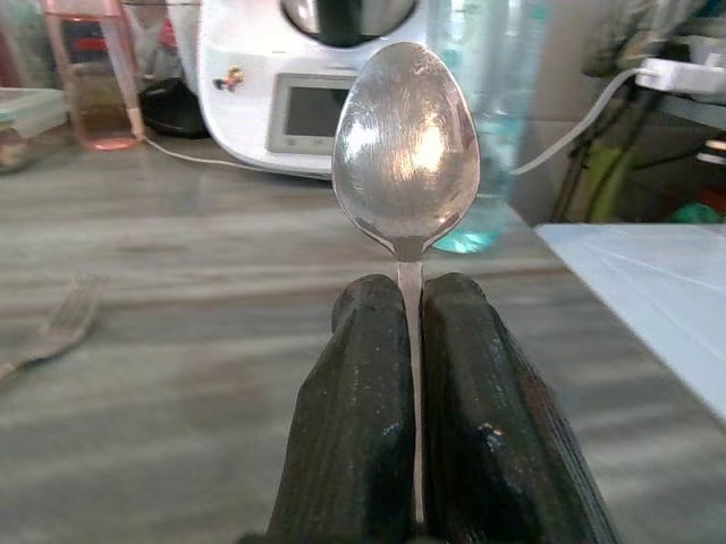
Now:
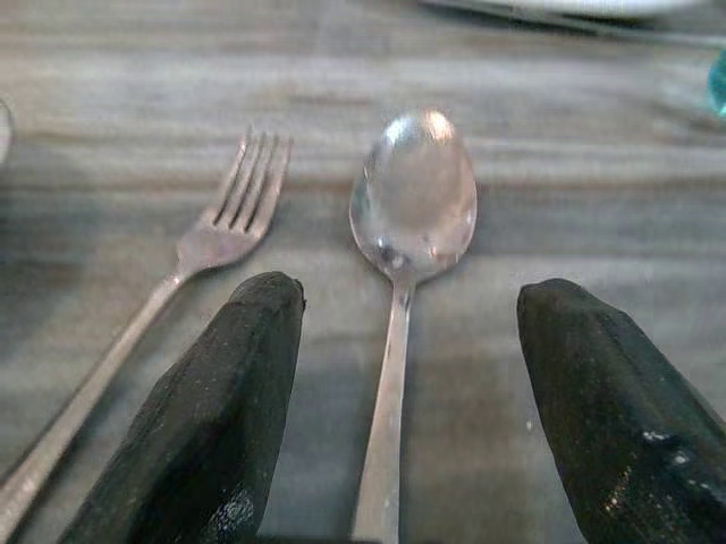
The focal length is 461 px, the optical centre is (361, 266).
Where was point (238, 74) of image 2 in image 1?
[89, 234]
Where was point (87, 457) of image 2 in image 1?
out of view
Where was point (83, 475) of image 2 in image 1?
out of view
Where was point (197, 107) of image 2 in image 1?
[48, 260]
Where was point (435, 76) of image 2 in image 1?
[237, 226]
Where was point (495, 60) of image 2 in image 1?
[286, 211]
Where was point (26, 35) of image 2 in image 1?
out of view
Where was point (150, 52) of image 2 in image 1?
[23, 222]
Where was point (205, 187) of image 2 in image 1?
[36, 314]
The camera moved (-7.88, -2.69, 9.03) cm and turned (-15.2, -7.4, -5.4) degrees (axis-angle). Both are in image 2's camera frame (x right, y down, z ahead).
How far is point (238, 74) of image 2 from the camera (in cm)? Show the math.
In image 1: (89, 234)
Lens distortion: small
Corrected for the turn = (89, 234) rotated by (15.2, 7.4, 5.4) degrees = (160, 89)
Disparity in x = 160 − 238 = -78 px
Pixels from centre = 160 − 361 = -201 px
Depth = (focal length × move right − pixels from centre × move ahead) ÷ disparity = (461 × (-7.88) − (-201) × 9.03) ÷ (-78) = (-3632.68 − (-1815.03)) ÷ (-78) = -1817.65 ÷ (-78) = 23.3 cm
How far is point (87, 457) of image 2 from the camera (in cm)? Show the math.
In image 1: out of view, so can't triangulate
Estimated depth ≈ 9.2 cm
